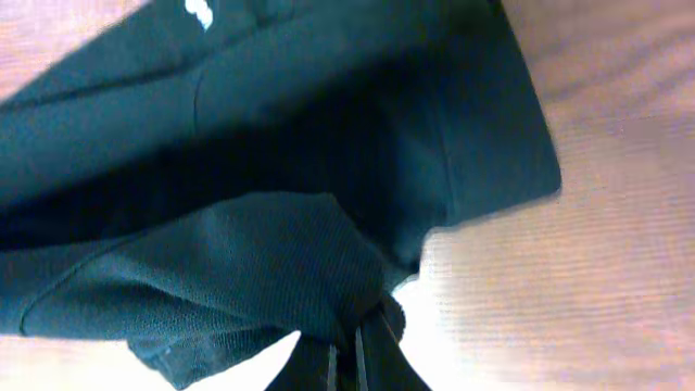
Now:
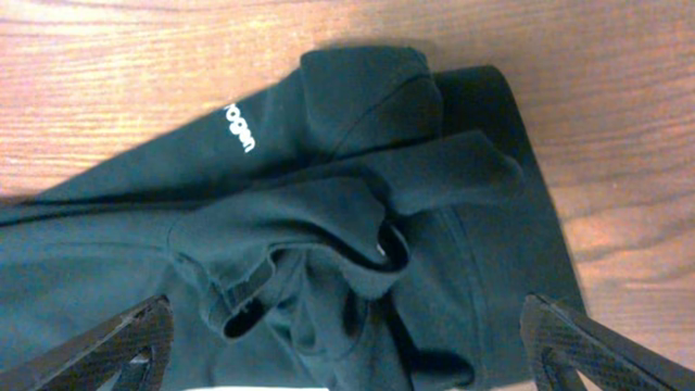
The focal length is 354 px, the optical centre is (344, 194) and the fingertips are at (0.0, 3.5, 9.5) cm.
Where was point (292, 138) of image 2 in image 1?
[253, 7]
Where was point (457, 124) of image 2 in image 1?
out of view
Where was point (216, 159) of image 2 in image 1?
[176, 41]
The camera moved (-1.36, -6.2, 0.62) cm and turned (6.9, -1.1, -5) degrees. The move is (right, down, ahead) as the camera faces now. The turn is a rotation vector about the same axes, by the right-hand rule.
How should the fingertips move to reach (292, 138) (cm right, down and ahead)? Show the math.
Match in image 1: (253, 7)
Lens distortion: small
With the camera's turn undone = (253, 7) rotated by (-6.9, 1.1, 5) degrees = (279, 53)
Disparity in y = 53 - 138 = -85 px
Pixels from centre = 53 - 194 = -141 px
Depth = (focal length × move down - pixels from centre × move ahead) / disparity = (354 × (-6.2) - (-141) × 0.62) / (-85) = (-2194.8 - (-87.42)) / (-85) = -2107.38 / (-85) = 24.8 cm
Right of the camera = (x - centre x) × depth / focal length = (292 - 344) × 24.8 / 354 = -3.6 cm
Down from the camera = (y - centre y) × depth / focal length = (138 - 194) × 24.8 / 354 = -3.9 cm
From the fingertips = (right, down, depth) - fingertips = (-3.6, -3.9, 24.8) - (0.0, 3.5, 9.5) = (-3.6, -7.4, 15.3) cm
Between the fingers? no
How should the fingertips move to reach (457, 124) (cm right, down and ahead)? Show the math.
Match in image 1: out of view, so can't triangulate
Depth by eye ≈ 22.1 cm
Right of the camera = (x - centre x) × depth / focal length = (457 - 344) × 22.1 / 354 = 7.1 cm
Down from the camera = (y - centre y) × depth / focal length = (124 - 194) × 22.1 / 354 = -4.4 cm
From the fingertips = (right, down, depth) - fingertips = (7.1, -4.4, 22.1) - (0.0, 3.5, 9.5) = (7.1, -7.9, 12.6) cm
Between the fingers? no
